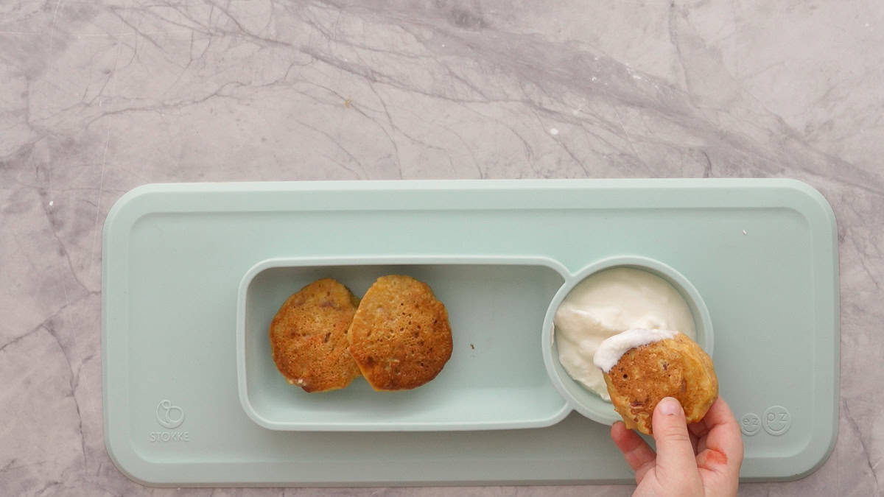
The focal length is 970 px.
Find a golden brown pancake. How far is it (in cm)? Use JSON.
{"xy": [399, 334], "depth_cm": 51.4}
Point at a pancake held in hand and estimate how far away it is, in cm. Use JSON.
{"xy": [656, 375], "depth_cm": 47.3}
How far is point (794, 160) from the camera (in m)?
0.548
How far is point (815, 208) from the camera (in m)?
0.534
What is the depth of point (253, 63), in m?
0.549
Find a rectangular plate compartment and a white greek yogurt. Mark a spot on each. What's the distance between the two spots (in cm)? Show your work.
Rectangular plate compartment: at (462, 385), depth ≈ 54.2 cm
White greek yogurt: at (614, 316), depth ≈ 49.5 cm
Difference in the image plane ≈ 8.7 cm
Depth difference = 54.2 - 49.5 = 4.7 cm
Straight-line distance = √(difference in the image plane² + depth difference²) = √(8.7² + 4.7²) = 9.9 cm
